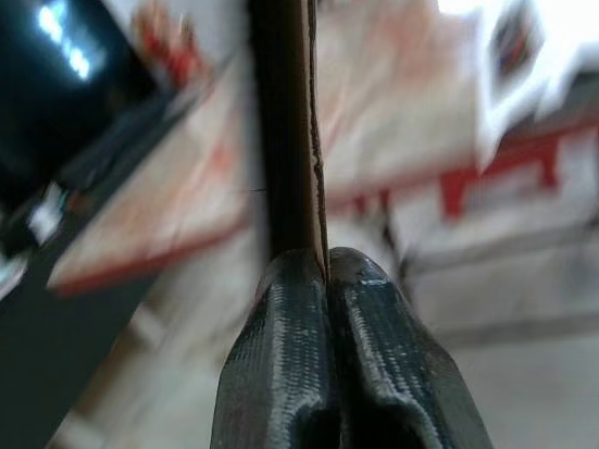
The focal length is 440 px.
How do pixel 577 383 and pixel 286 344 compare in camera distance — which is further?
pixel 577 383

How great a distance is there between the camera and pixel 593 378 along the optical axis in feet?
2.820

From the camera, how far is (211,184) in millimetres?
505

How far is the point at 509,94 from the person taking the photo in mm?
318

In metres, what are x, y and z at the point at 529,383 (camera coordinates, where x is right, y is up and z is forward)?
(0.463, -0.320, 0.892)

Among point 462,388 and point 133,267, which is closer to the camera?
point 462,388

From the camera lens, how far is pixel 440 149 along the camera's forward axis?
34.0 centimetres

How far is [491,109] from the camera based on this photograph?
0.315m

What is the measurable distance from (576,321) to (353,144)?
2.629 feet

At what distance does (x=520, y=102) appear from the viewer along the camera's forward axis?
30.4 cm

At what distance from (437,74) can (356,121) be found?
96 mm

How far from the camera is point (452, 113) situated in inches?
14.65

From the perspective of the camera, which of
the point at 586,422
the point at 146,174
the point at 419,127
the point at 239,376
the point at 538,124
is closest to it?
the point at 239,376

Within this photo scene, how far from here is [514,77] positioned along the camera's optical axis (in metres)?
0.332

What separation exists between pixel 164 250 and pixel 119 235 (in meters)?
0.128

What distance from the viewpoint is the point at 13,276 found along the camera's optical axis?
1.009 metres

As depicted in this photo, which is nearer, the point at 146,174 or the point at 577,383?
the point at 146,174

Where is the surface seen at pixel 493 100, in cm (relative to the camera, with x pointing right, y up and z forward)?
(14.0, 9.0, 32.3)

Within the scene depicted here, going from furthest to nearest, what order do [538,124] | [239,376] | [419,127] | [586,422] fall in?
[586,422], [419,127], [538,124], [239,376]

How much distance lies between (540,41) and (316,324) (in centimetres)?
37.6

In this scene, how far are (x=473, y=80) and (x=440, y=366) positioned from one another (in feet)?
1.304

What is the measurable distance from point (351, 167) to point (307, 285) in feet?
1.033

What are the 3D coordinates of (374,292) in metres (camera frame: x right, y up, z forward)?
(0.012, -0.011, 0.071)
